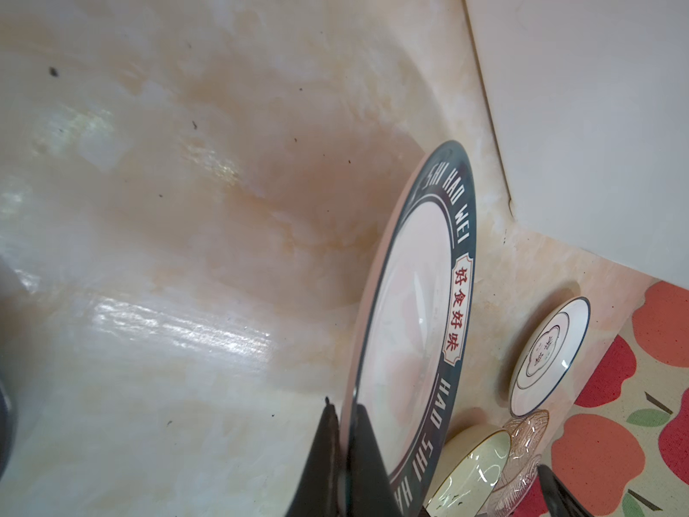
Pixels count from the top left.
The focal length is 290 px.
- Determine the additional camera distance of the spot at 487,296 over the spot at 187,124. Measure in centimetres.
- About 17.2 cm.
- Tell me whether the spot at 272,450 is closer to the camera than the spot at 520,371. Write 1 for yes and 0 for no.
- 1
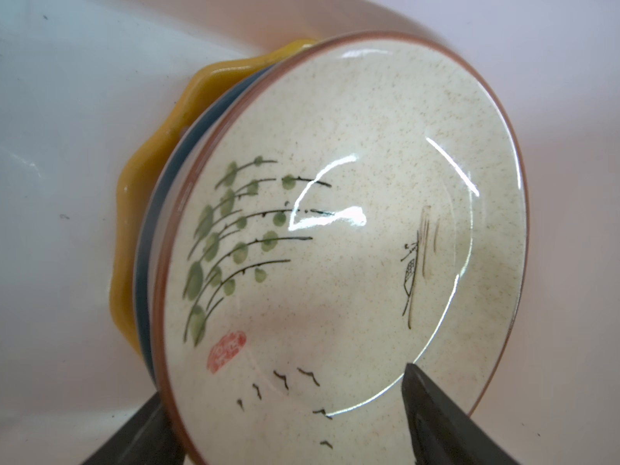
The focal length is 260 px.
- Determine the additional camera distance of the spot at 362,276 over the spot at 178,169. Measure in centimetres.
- About 4.6 cm.
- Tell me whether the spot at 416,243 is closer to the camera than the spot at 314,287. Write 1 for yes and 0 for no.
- 0
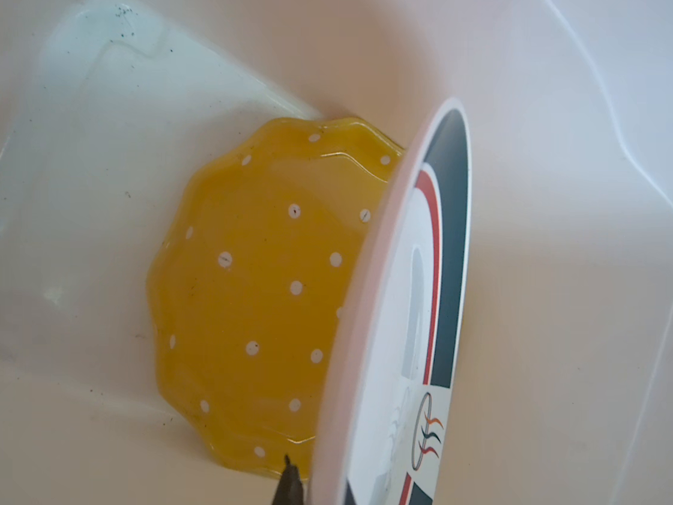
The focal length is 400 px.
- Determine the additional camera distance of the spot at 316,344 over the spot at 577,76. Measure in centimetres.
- About 8.6 cm.
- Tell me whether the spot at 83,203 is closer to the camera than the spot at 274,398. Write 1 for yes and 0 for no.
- 1
